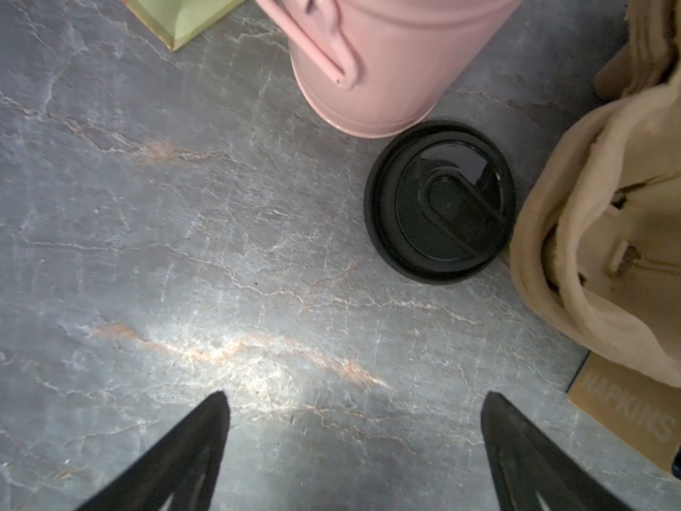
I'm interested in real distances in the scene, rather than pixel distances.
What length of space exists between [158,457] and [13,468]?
194 mm

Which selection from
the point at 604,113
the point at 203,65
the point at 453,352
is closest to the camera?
the point at 604,113

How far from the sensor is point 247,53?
0.160 meters

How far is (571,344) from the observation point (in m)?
0.183

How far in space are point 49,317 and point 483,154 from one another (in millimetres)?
260

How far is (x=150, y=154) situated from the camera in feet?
0.542

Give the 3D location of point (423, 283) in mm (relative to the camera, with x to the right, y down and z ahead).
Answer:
(50, 15, 170)

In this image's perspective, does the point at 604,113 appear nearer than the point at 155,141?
Yes

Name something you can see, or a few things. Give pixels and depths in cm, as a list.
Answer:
- black round lid [438,201]: 15.7 cm

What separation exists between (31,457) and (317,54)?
0.855ft

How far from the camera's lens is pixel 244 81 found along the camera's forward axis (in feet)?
0.531

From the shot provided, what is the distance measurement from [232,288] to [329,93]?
0.375ft

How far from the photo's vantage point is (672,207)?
0.442 feet

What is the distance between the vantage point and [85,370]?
177 millimetres

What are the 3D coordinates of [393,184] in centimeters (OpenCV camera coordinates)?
(2.9, -3.6, 15.3)

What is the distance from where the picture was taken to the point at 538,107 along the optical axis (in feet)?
0.546

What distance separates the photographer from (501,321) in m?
0.180

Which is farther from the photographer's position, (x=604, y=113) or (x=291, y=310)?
(x=291, y=310)
